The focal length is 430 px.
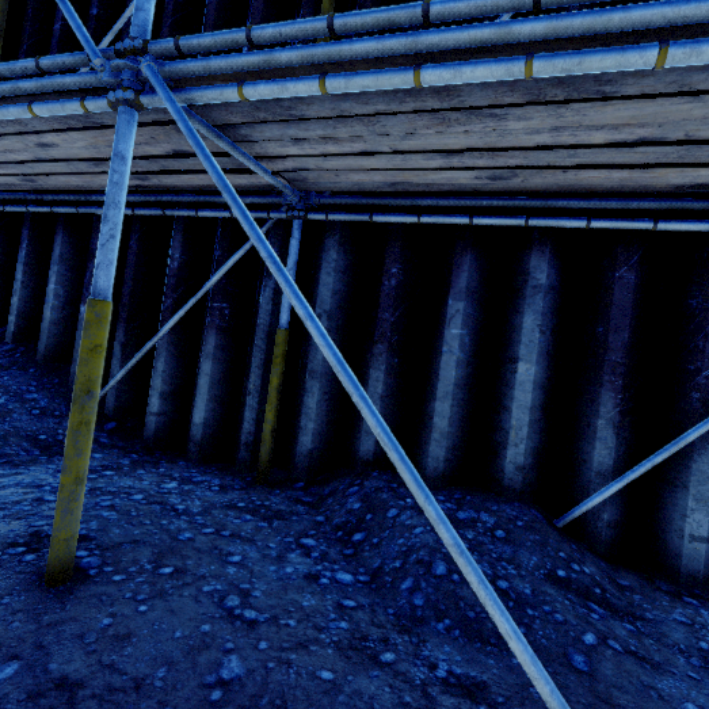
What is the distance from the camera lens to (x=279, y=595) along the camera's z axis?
198 cm

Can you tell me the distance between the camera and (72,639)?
5.42ft

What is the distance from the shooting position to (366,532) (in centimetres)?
252

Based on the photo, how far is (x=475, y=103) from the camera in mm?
1761

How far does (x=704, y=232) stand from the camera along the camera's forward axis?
245 cm

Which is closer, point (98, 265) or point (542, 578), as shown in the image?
point (98, 265)

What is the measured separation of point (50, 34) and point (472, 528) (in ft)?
21.2

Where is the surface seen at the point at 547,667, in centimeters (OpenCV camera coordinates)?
(73, 118, 167)

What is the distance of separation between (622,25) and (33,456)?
4218mm

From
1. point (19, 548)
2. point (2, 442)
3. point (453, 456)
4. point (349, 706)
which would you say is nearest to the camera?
point (349, 706)

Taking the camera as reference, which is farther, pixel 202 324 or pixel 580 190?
pixel 202 324

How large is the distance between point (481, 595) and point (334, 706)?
2.11ft

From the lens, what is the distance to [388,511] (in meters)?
2.62

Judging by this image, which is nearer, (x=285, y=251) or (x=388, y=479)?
(x=388, y=479)

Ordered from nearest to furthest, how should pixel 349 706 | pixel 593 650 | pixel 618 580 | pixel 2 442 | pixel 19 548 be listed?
pixel 349 706 < pixel 593 650 < pixel 19 548 < pixel 618 580 < pixel 2 442

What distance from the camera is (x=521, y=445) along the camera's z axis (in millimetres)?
2756

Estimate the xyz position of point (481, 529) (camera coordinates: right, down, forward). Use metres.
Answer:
(0.73, 0.99, 2.48)

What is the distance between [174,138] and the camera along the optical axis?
8.55 ft

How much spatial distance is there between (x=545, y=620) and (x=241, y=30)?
2720 mm

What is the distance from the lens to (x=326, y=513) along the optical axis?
283 centimetres

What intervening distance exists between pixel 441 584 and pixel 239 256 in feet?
8.96

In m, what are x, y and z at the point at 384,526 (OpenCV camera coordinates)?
(0.18, 0.98, 2.52)

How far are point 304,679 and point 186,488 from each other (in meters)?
1.87
